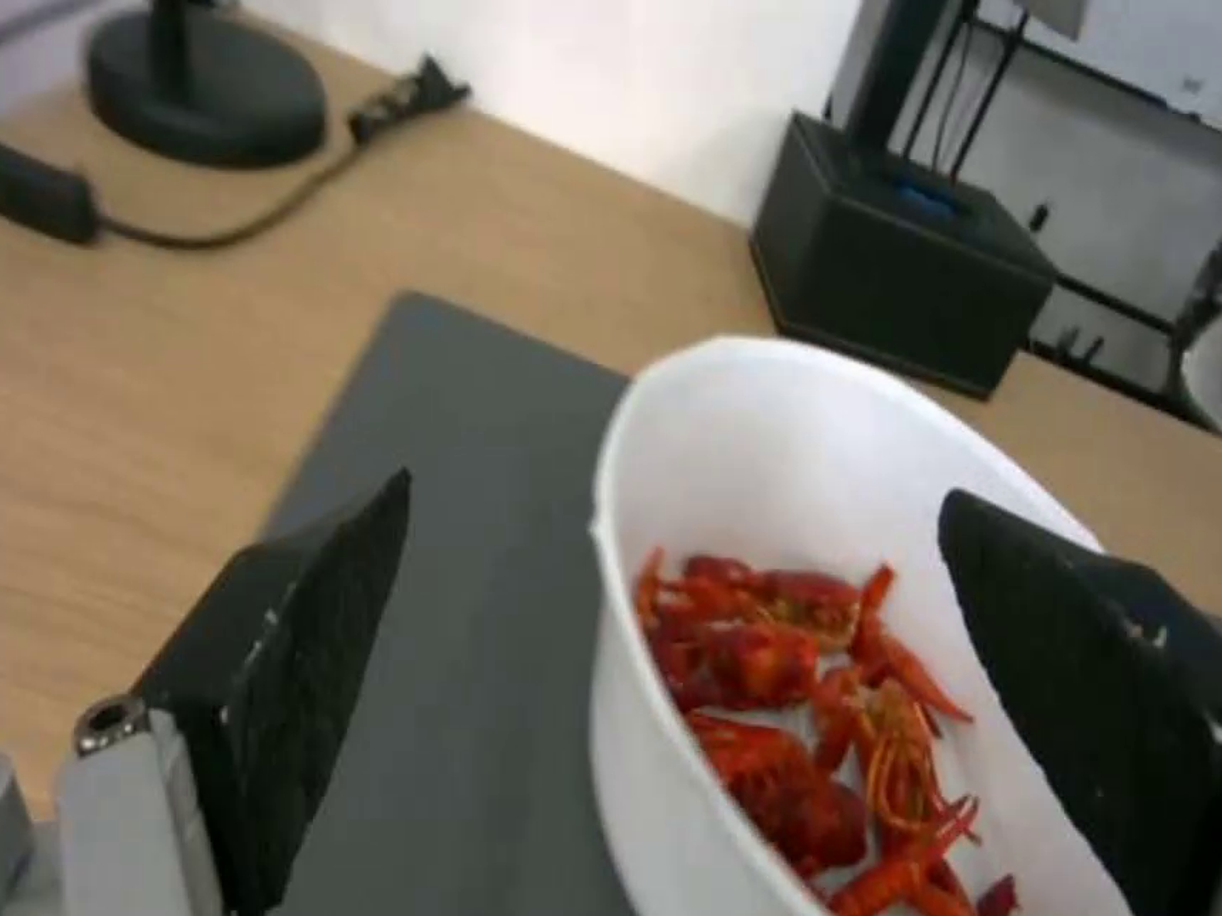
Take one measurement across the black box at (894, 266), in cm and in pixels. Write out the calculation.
Actual size ≈ 22.8 cm
Edges: (760, 210), (1030, 324)
Size in pixels = √((1030 − 760)² + (324 − 210)²) = 293 px
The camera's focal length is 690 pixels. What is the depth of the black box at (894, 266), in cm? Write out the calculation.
Depth = focal length × actual size / size in pixels = 690 × 22.8 / 293 = 53.7 cm
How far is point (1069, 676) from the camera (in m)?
0.092
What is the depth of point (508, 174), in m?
0.586
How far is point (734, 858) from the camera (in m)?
0.177
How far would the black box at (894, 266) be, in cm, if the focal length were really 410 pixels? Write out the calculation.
Depth = focal length × actual size / size in pixels = 410 × 22.8 / 293 = 31.9 cm
